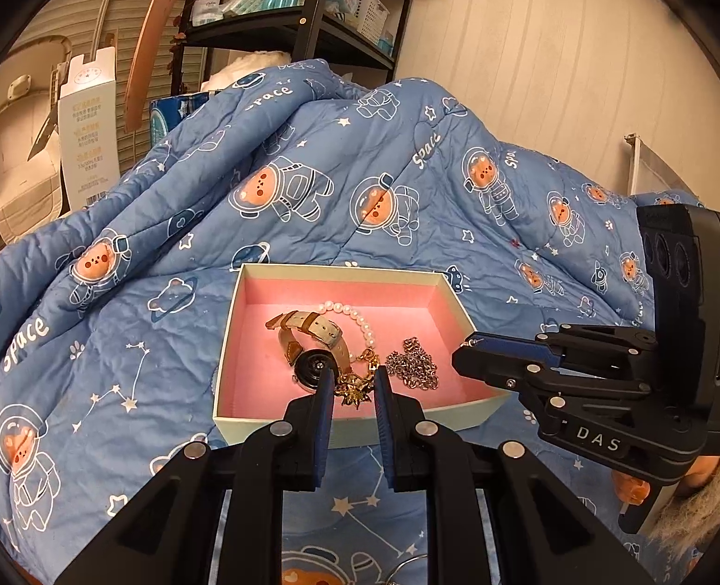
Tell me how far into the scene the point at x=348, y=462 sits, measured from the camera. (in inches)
6.7
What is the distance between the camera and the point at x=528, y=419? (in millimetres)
221
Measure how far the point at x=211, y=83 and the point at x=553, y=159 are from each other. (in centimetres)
90.5
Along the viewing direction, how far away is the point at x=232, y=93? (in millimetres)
327
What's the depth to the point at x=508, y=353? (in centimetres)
13.6
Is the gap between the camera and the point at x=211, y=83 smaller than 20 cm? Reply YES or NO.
NO.
